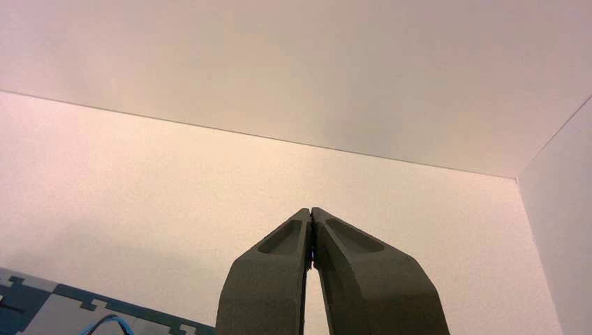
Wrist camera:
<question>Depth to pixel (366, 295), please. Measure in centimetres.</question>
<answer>Estimated at 7.0 centimetres.</answer>
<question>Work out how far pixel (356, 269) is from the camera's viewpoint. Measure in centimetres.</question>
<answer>7.7 centimetres, roughly.</answer>
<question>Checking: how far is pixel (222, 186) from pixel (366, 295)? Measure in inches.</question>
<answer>~17.9 inches</answer>
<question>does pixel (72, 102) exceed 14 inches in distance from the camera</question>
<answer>Yes.</answer>
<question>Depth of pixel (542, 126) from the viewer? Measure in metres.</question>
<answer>I'd estimate 0.446 metres.</answer>
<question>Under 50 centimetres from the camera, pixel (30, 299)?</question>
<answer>Yes.</answer>
